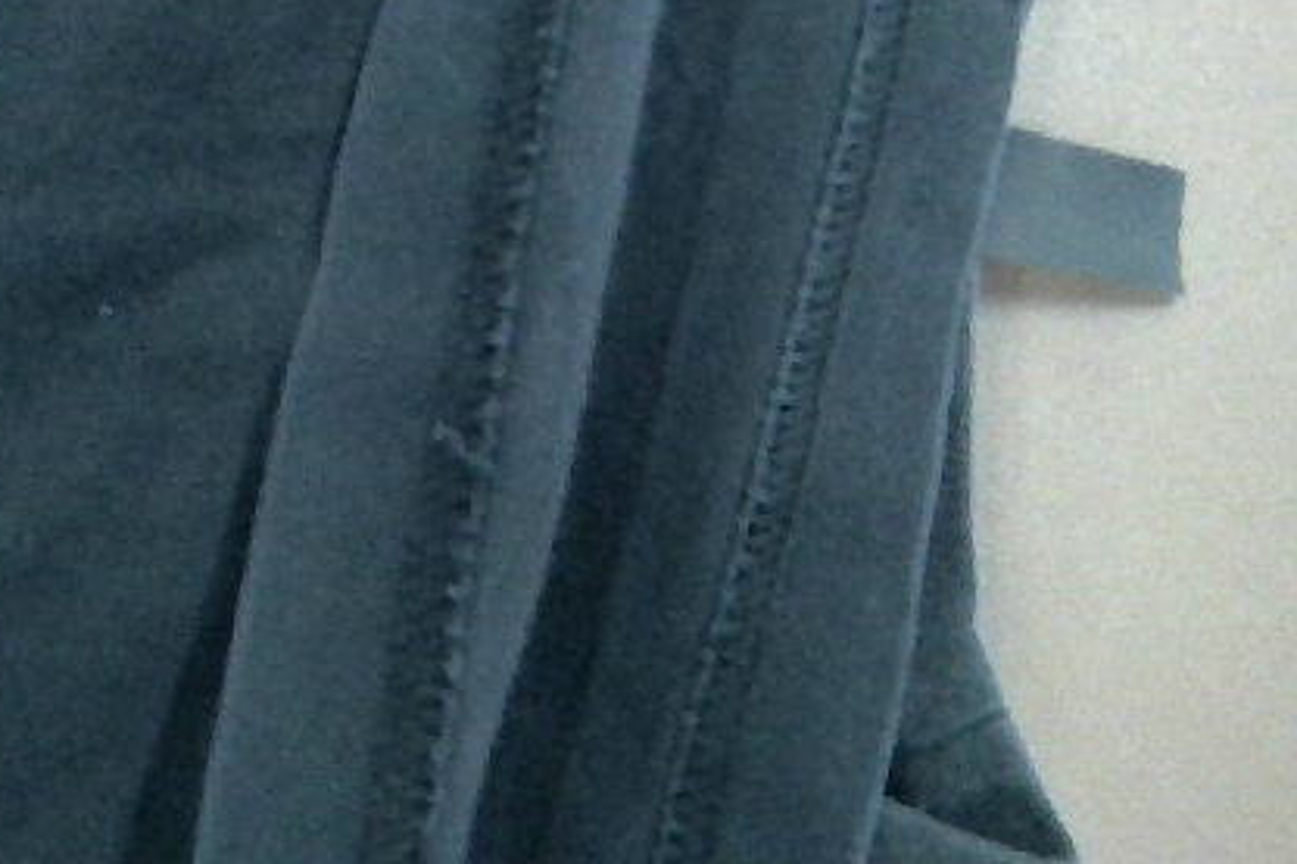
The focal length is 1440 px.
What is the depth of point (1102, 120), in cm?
17.7
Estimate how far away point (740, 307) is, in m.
0.157
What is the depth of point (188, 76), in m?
0.150
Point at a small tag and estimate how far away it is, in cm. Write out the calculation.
Pixel: (1080, 210)
Opposite edges: (1079, 271), (1103, 152)
Apparent size = √((1103 - 1079)² + (271 - 152)²) = 121 px
Real size ≈ 1.5 cm
Distance = focal length × real size / apparent size = 1440 × 1.5 / 121 = 17.9 cm
